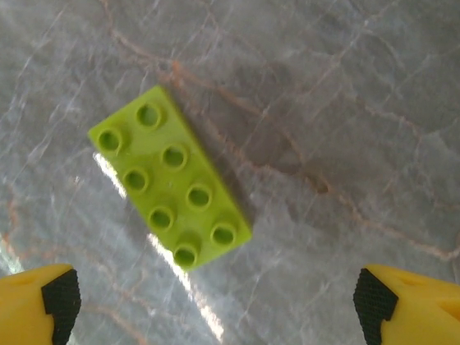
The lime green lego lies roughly 3.6 centimeters from the fingertips.
